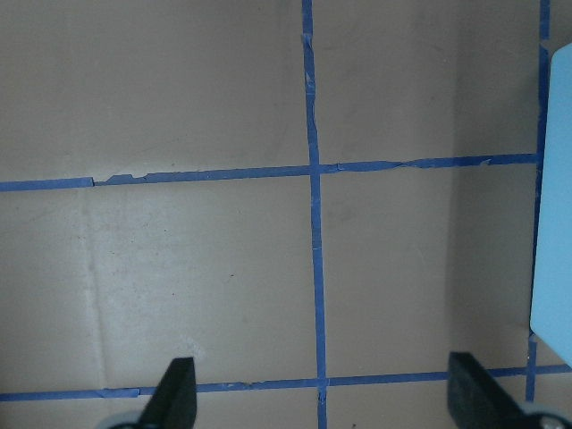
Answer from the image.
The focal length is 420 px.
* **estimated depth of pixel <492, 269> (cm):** 45
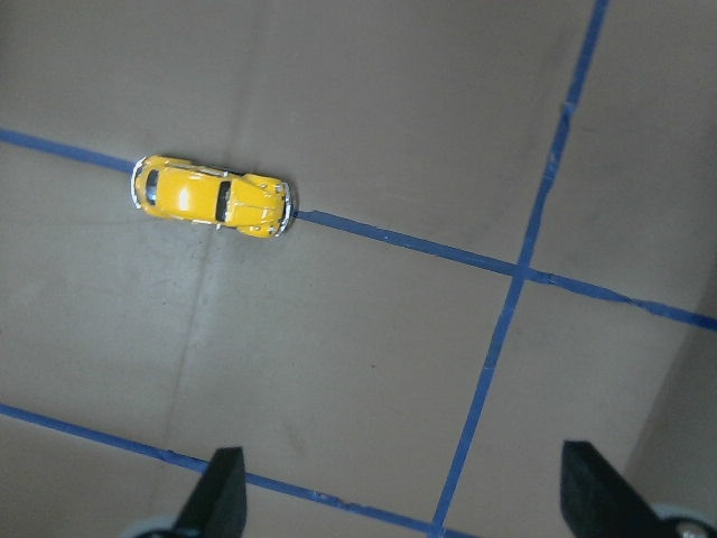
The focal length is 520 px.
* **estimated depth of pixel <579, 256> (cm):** 42
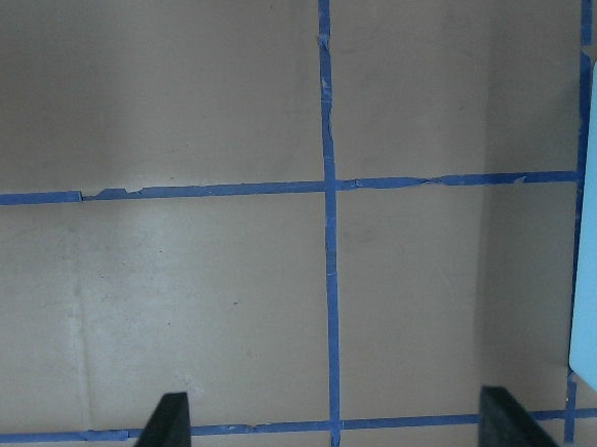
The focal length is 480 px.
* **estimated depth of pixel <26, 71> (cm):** 43
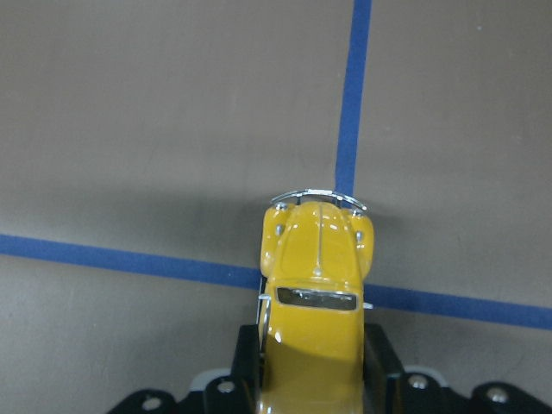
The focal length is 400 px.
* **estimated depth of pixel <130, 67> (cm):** 23
